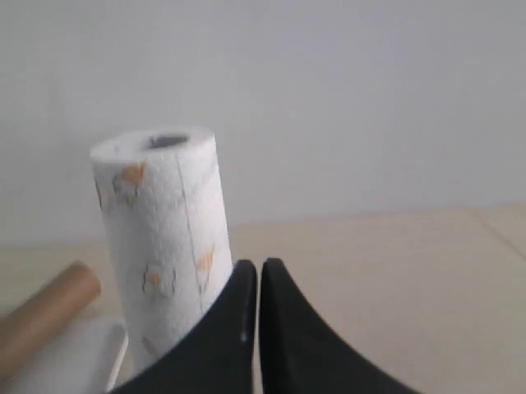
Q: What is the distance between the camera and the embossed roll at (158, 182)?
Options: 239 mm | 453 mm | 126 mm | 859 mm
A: 239 mm
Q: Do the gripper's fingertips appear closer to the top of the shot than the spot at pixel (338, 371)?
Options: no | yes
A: yes
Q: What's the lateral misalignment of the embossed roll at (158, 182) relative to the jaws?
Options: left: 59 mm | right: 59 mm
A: left: 59 mm
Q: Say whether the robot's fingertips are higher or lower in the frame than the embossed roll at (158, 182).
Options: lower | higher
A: lower
